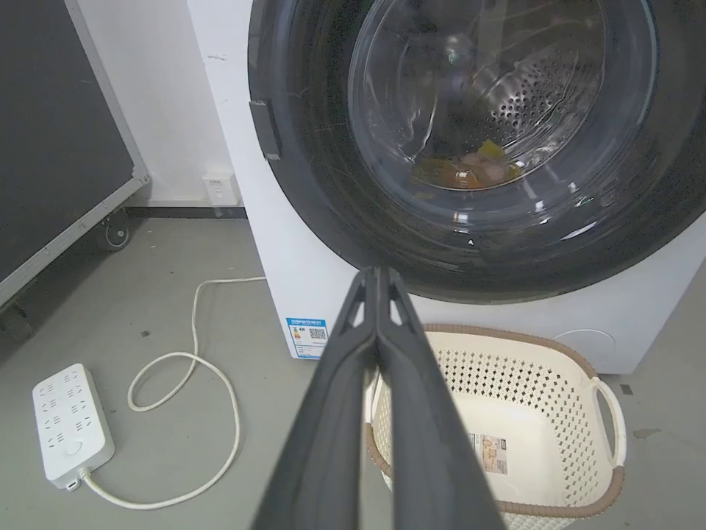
Along the camera's viewing axis, the surface at column 638, row 300 is 479 mm out.
The distance separating the surface at column 638, row 300 and the surface at column 169, row 251 is roughly 1150 mm.
The real-world distance between the surface at column 107, row 273 and the surface at column 433, row 54 is approximately 1076 mm.
